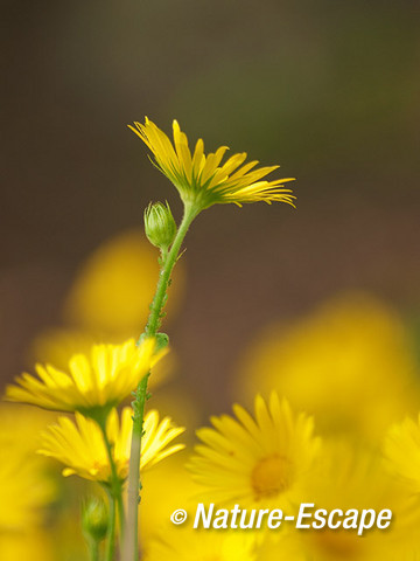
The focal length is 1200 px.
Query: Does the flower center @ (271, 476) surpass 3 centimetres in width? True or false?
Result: false
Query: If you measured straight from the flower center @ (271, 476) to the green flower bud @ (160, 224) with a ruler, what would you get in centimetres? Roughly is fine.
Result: 8
